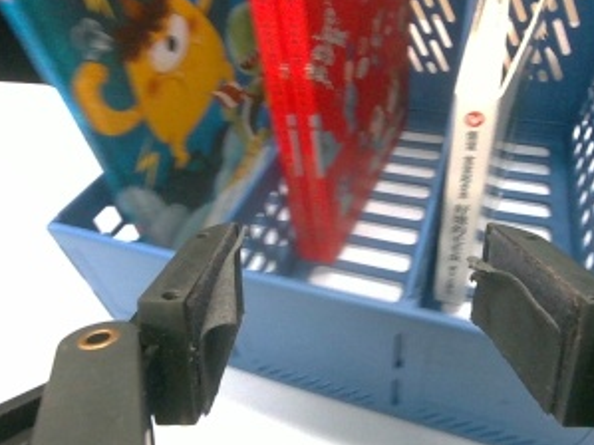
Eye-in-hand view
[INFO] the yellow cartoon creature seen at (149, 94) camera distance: 22.8 centimetres
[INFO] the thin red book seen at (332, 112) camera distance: 21.5 centimetres
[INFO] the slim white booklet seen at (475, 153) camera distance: 15.8 centimetres
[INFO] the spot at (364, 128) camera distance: 26.6 centimetres
